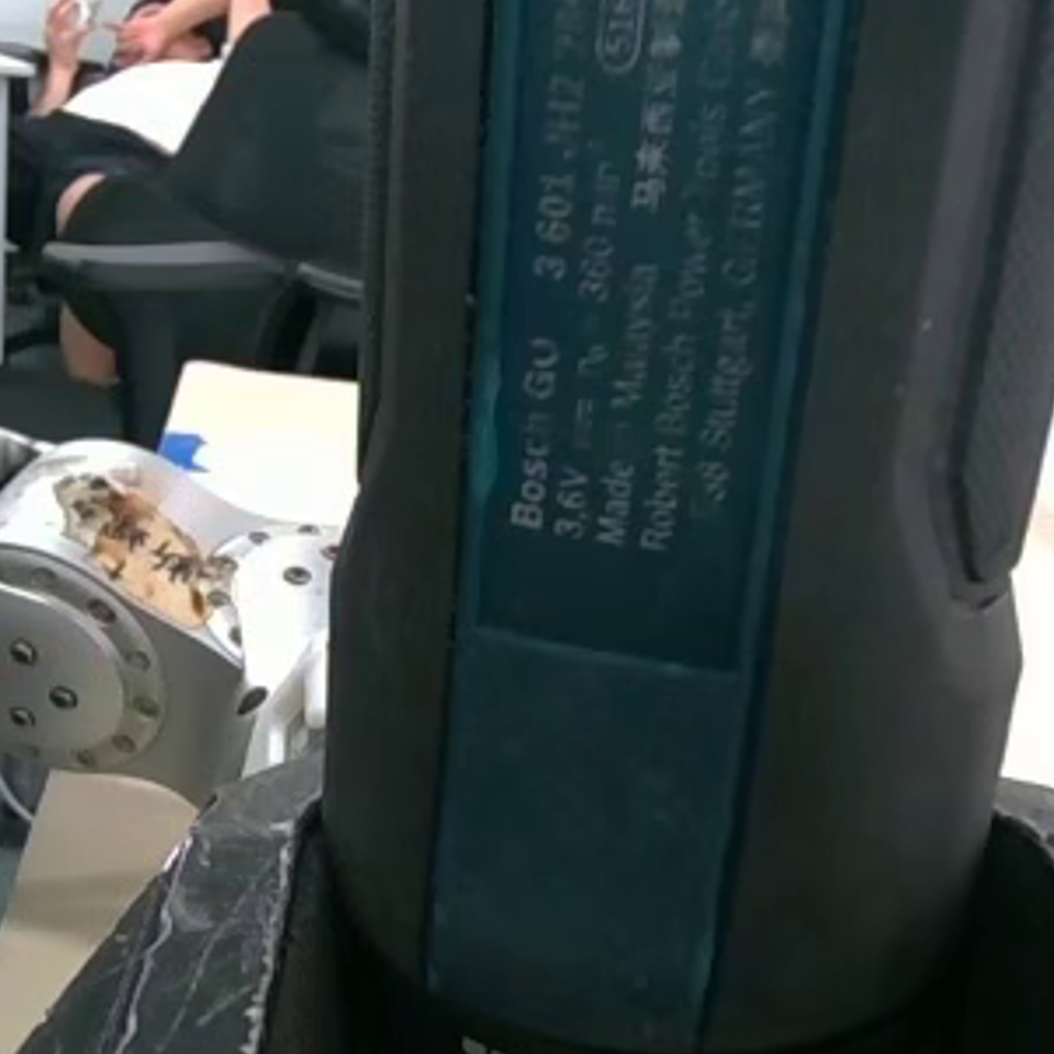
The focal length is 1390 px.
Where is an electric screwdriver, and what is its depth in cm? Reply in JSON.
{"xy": [751, 92], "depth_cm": 5.7}
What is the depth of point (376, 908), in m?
0.074
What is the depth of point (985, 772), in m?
0.071
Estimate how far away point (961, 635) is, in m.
0.065
